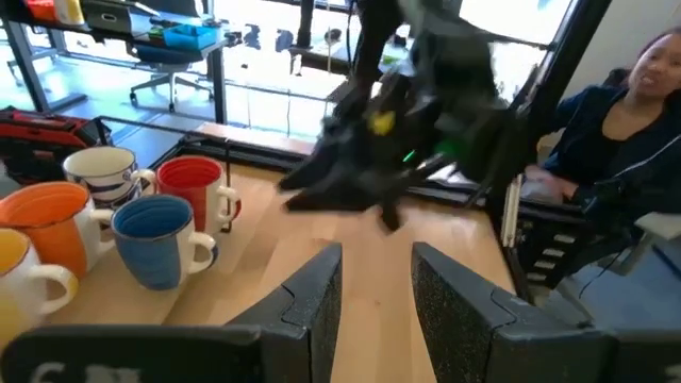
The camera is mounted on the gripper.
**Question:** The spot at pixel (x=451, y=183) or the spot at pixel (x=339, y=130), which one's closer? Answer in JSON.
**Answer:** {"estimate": "spot at pixel (x=339, y=130)"}

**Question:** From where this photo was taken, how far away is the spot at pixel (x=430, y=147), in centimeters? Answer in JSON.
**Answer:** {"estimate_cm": 35.0}

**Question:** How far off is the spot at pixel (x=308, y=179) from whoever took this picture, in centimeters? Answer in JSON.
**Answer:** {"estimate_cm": 38.7}

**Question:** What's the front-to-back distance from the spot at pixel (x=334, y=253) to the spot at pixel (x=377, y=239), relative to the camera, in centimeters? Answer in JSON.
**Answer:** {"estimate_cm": 55.7}

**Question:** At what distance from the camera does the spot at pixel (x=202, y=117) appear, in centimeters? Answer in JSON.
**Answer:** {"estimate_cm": 283.4}

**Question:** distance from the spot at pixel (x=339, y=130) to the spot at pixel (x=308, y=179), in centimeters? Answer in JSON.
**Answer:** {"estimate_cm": 6.5}

